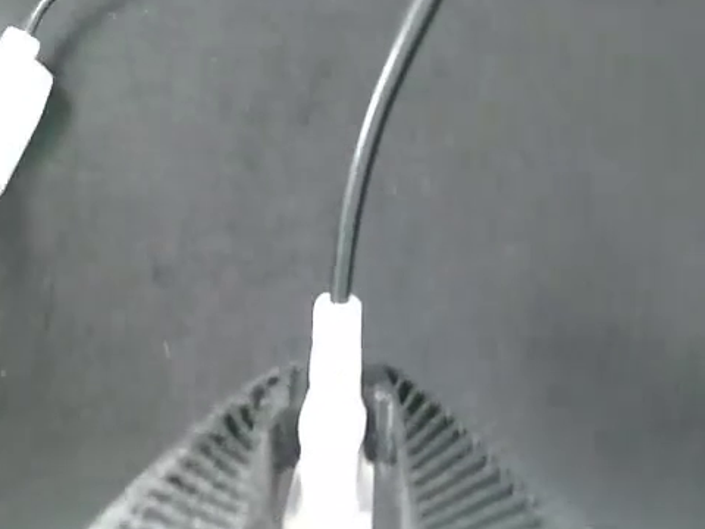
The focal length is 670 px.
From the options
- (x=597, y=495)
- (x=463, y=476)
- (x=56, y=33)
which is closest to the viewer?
(x=463, y=476)

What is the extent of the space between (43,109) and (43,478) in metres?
0.121

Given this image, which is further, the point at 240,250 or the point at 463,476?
the point at 240,250

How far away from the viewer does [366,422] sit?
12.1 centimetres

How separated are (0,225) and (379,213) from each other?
4.93 inches

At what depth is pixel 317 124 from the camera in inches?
8.72

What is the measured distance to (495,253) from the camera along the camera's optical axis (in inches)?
8.15

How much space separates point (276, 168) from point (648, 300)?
12.3cm

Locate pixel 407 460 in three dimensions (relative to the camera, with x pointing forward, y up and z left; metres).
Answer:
(0.099, -0.029, -0.008)

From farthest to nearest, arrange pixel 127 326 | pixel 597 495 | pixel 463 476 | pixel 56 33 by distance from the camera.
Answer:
pixel 56 33 > pixel 127 326 > pixel 597 495 > pixel 463 476

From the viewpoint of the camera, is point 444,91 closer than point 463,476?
No

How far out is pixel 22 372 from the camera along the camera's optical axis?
0.215 meters

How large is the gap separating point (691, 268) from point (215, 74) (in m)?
0.165

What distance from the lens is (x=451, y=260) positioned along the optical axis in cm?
20.8

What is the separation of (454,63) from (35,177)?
14.4cm

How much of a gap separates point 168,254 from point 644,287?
0.149 meters

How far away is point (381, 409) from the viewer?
11.6 cm

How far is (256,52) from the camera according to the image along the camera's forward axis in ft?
0.750

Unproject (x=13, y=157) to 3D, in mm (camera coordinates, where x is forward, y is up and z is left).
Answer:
(228, 35, 113)

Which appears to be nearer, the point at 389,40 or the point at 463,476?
the point at 463,476

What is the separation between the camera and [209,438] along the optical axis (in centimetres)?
10.4

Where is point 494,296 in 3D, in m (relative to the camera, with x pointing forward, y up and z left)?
(0.204, -0.010, -0.044)

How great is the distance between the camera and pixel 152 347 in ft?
0.697
